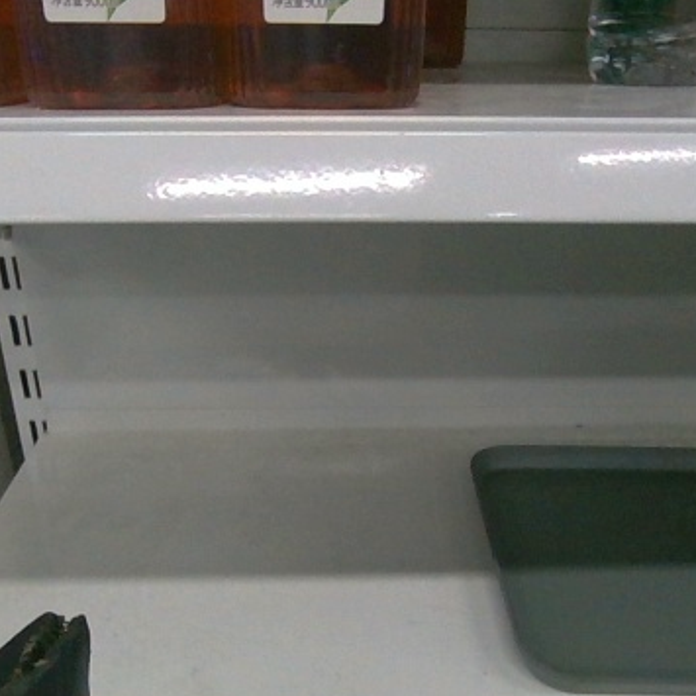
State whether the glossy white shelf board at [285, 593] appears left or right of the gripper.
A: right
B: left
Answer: B
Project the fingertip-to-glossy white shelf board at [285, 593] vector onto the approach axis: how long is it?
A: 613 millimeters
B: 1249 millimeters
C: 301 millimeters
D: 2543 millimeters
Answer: C
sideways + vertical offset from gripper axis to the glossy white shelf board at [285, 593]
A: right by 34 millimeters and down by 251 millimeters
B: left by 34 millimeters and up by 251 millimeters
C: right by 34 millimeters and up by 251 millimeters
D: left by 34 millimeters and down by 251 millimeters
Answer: D
